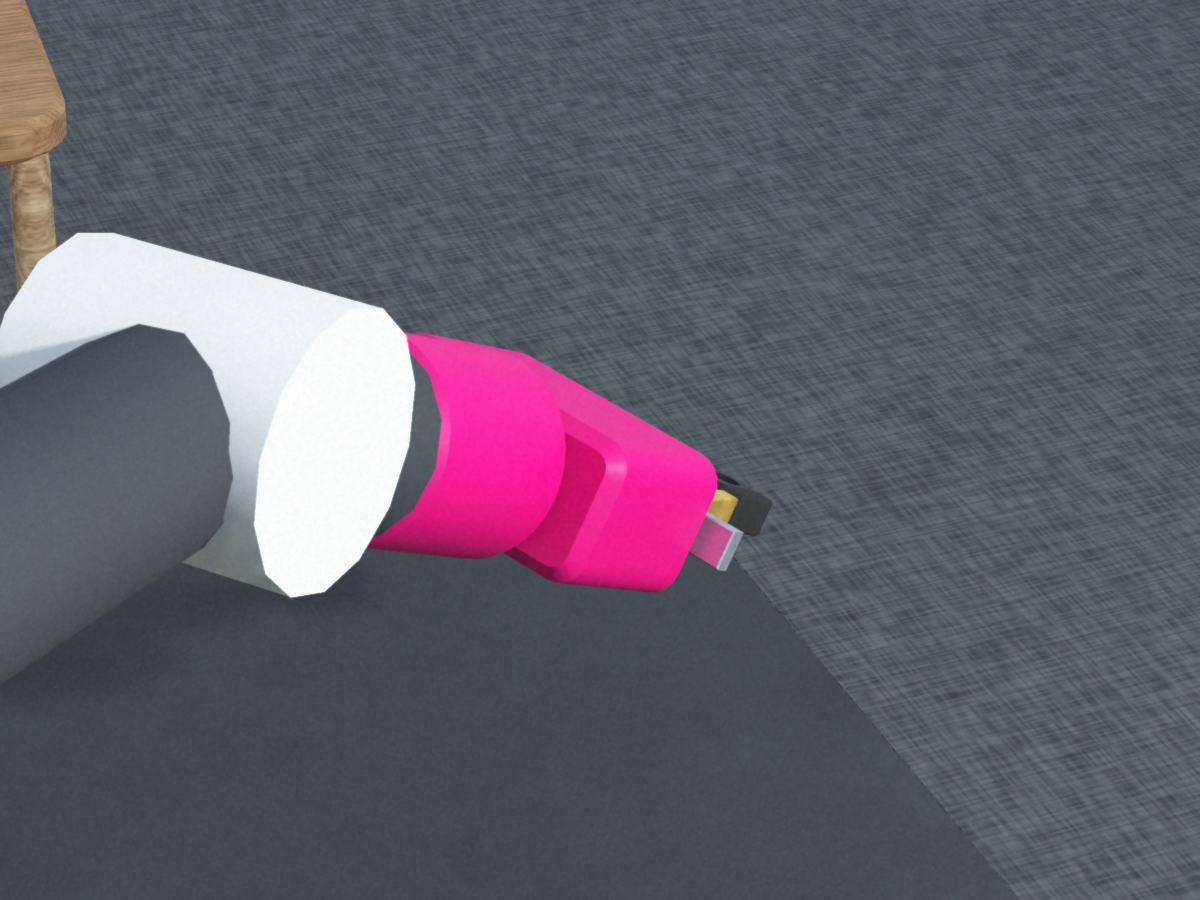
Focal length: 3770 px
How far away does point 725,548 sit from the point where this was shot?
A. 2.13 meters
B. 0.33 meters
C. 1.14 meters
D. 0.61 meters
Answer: C
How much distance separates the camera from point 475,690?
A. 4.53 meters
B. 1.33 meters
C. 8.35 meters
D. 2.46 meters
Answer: B
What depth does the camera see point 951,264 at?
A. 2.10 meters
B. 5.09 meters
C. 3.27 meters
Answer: C
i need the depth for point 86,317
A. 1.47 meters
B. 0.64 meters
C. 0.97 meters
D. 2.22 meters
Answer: C
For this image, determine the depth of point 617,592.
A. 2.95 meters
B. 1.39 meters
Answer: B
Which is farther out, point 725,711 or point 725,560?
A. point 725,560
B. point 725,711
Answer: B
